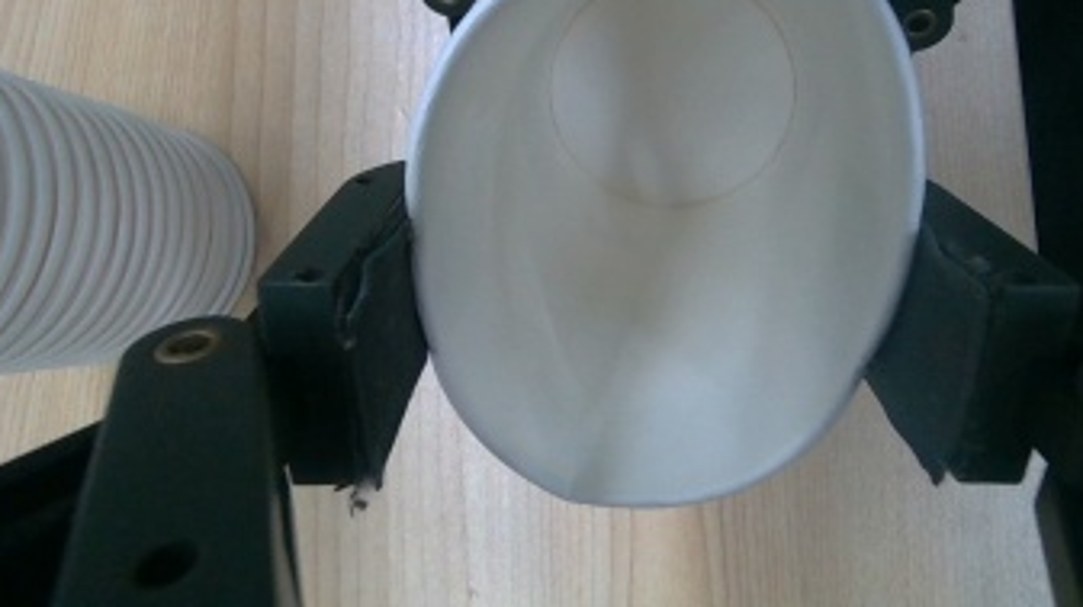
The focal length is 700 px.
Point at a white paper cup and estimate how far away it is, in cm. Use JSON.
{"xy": [663, 165], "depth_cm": 12.5}
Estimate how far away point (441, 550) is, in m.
0.194
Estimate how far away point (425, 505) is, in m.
0.197
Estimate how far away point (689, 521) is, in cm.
18.6
